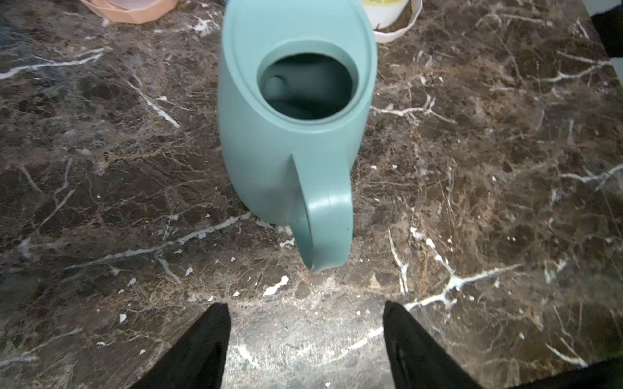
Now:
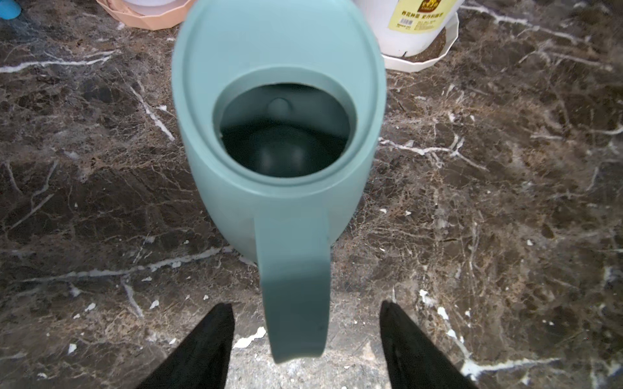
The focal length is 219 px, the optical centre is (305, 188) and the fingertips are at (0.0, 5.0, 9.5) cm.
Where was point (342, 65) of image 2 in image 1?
[344, 36]
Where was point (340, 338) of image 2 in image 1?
[350, 275]
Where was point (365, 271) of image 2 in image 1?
[364, 218]
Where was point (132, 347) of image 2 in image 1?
[176, 308]
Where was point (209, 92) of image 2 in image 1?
[252, 59]
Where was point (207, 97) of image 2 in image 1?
[251, 63]
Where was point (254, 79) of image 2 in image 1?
[282, 51]
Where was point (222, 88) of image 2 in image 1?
[263, 56]
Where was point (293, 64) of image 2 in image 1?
[309, 35]
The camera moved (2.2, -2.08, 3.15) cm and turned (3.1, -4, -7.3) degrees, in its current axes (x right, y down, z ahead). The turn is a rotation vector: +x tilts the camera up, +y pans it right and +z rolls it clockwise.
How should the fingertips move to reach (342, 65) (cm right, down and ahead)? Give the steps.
Same point in image 1: (344, 36)
Lens distortion: small
Corrected for the turn = (344, 36) rotated by (-3.1, 4, 7.3) degrees = (376, 57)
Shift in x = 376 − 342 = 34 px
Pixels from centre = 376 − 305 = 71 px
Depth = (focal length × move right − pixels from centre × move ahead) ÷ shift = (219 × 2.2 − 71 × 3.15) ÷ 34 = (481.8 − 223.65) ÷ 34 = 258.15 ÷ 34 = 7.6 cm
Right of the camera ≈ 1.3 cm
Down from the camera ≈ -4.0 cm
From the fingertips = (right, down, depth) − fingertips = (1.3, -4.0, 7.6) − (0.0, 5.0, 9.5) = (1.3, -9.0, -1.9) cm
If I closed now, would that point be between the fingertips? no
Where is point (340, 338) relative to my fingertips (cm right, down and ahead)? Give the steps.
Same point in image 1: (350, 275)
Lens distortion: small
Corrected for the turn = (350, 275) rotated by (-3.1, 4, 7.3) degrees = (355, 297)
Shift in y = 297 − 338 = -41 px
Pixels from centre = 297 − 188 = 109 px
Depth = (focal length × move down − pixels from centre × move ahead) ÷ shift = (219 × (-2.08) − 109 × 3.15) ÷ (-41) = (-455.52 − 343.35) ÷ (-41) = -798.87 ÷ (-41) = 19.5 cm
Right of the camera ≈ 3.1 cm
Down from the camera ≈ 12.5 cm
From the fingertips = (right, down, depth) − fingertips = (3.1, 12.5, 19.5) − (0.0, 5.0, 9.5) = (3.1, 7.5, 10.0) cm
If I closed now, would that point be between the fingertips? no
